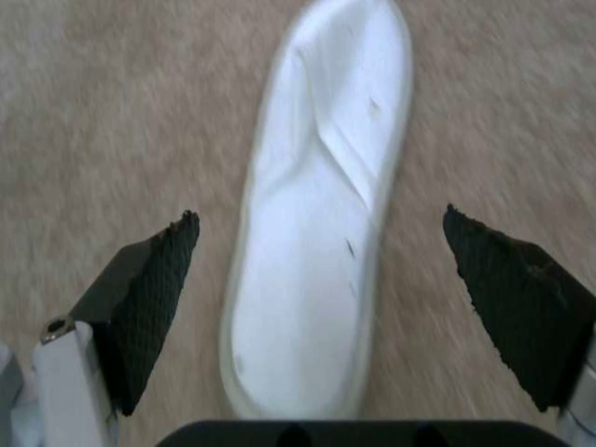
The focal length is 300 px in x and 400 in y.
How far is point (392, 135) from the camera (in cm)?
21.5
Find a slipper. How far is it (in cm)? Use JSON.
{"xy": [297, 334], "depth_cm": 16.5}
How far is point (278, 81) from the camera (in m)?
0.233
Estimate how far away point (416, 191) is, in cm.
21.3
